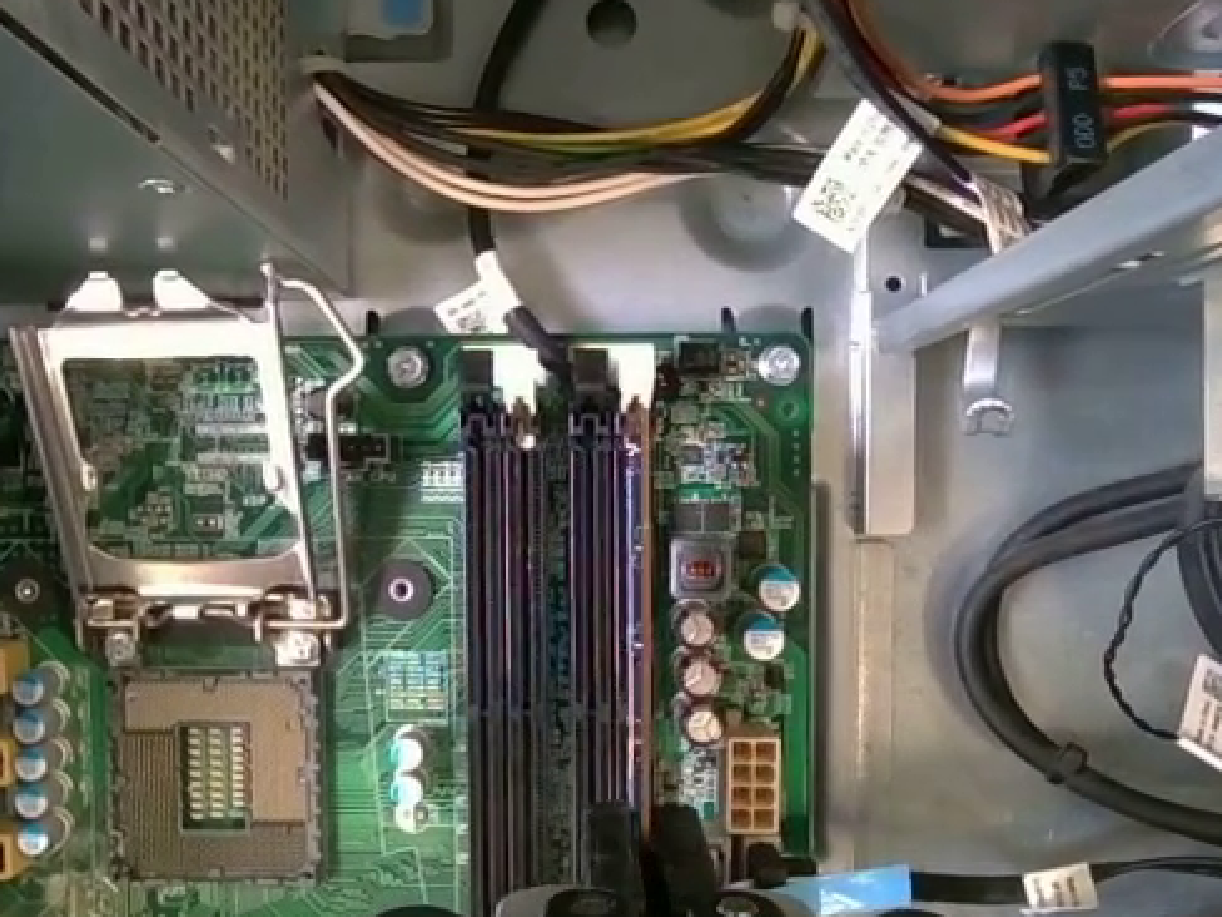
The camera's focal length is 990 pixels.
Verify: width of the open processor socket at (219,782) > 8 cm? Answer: No.
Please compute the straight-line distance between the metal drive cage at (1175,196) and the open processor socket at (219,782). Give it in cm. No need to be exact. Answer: Approximately 18 cm.
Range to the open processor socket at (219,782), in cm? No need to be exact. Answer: Approximately 20 cm.
